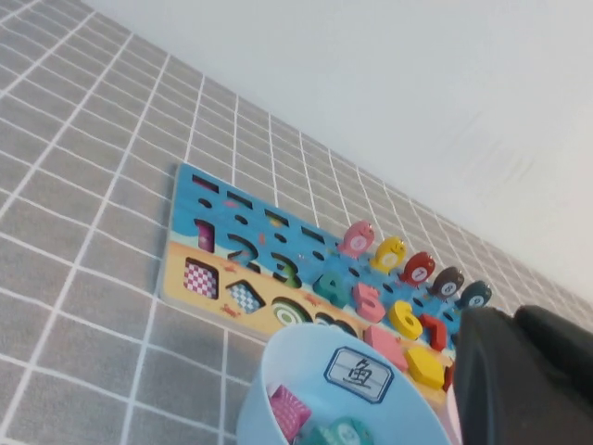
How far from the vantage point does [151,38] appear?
2.323 feet

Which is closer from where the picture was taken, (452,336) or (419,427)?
(419,427)

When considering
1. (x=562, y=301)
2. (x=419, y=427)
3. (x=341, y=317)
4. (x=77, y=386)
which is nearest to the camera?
(x=77, y=386)

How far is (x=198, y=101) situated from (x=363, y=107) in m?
0.24

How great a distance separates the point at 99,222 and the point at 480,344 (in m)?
0.30

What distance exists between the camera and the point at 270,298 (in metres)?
0.40

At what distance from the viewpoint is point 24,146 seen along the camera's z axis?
0.38 m

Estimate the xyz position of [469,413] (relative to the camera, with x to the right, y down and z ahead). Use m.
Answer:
(0.034, 0.036, 0.112)

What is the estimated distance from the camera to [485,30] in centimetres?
72.6

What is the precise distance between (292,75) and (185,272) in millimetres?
445

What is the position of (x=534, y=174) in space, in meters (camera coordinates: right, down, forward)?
(0.350, -0.079, 0.841)

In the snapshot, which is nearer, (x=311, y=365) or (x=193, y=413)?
(x=193, y=413)

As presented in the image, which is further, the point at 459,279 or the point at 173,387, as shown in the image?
the point at 459,279

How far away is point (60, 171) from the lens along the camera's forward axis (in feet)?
1.26

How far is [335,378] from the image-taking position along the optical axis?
13.22 inches

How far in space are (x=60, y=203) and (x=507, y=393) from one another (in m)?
0.33

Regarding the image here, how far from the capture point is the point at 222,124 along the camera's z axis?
0.63 meters

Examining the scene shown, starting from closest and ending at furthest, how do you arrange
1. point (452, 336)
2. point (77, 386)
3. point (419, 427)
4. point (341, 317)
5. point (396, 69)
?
point (77, 386) → point (419, 427) → point (341, 317) → point (452, 336) → point (396, 69)

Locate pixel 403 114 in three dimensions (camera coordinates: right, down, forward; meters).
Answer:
(0.145, -0.156, 0.778)

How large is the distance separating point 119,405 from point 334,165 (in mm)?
530

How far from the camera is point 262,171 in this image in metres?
0.59

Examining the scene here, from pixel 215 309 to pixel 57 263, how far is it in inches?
3.72

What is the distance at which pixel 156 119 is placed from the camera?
54.1 cm
